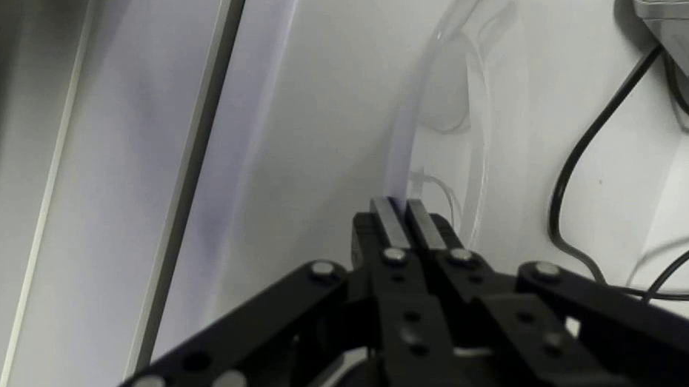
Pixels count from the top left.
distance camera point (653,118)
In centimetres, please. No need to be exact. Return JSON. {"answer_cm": 52}
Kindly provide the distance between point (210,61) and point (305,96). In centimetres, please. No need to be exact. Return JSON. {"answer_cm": 6}
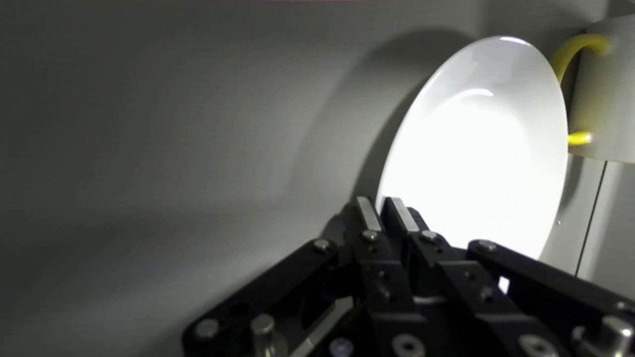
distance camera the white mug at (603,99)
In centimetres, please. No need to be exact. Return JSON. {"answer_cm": 24}
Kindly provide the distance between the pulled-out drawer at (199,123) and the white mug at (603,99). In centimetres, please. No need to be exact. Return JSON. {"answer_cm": 27}
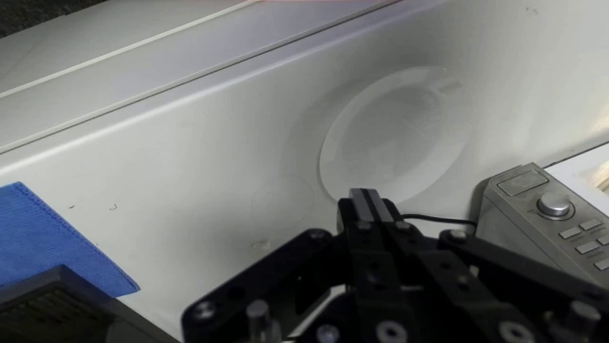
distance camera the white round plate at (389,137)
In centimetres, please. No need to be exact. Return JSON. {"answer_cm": 37}
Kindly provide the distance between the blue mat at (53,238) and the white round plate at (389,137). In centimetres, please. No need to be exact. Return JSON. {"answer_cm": 37}
